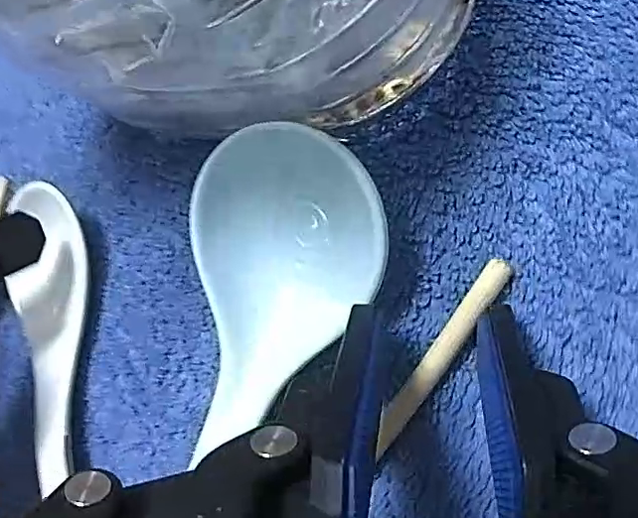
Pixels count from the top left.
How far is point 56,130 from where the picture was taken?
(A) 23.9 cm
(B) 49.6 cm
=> (A) 23.9 cm
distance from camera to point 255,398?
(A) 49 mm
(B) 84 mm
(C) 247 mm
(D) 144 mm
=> (D) 144 mm
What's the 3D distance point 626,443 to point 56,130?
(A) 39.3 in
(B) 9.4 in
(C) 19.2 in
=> (B) 9.4 in
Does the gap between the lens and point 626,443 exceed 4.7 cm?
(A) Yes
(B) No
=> (A) Yes
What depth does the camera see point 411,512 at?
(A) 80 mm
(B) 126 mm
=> (B) 126 mm
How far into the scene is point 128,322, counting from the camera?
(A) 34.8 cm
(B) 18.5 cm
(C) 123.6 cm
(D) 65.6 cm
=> (B) 18.5 cm
